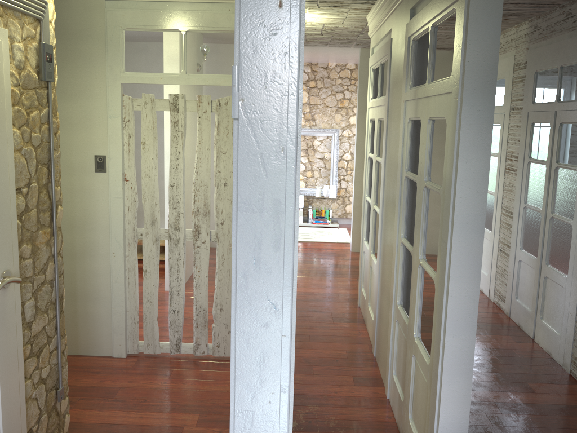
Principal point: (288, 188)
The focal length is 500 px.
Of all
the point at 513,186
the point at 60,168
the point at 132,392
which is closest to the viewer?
the point at 60,168

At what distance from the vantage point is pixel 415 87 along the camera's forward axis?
307 cm

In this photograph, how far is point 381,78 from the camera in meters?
4.45

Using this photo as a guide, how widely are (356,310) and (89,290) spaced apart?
8.66 feet

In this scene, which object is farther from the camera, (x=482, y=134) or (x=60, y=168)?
(x=60, y=168)

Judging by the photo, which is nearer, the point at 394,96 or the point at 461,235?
the point at 461,235

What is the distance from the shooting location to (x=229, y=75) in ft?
12.2

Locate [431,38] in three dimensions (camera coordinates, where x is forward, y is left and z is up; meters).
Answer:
(2.69, -0.77, 0.81)

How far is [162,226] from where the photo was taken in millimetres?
7554

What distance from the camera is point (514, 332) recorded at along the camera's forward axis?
4.73 m

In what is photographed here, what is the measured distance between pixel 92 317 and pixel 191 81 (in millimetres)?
2044

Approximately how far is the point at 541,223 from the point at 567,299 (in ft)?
2.45

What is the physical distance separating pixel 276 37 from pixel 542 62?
4428mm

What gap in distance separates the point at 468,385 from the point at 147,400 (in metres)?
2.21

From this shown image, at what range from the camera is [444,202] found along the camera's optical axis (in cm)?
233

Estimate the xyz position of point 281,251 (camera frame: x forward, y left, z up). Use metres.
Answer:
(0.99, 0.01, -0.12)

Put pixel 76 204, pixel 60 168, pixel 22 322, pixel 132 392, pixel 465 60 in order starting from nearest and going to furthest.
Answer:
pixel 465 60
pixel 22 322
pixel 60 168
pixel 132 392
pixel 76 204

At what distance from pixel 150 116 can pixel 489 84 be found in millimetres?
2563

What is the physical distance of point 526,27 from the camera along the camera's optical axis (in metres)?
4.95

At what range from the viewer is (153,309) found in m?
4.03

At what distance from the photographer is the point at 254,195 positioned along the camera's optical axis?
972 millimetres

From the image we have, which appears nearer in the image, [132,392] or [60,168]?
[60,168]

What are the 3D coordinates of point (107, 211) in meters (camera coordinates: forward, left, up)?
(3.89, 1.41, -0.18)
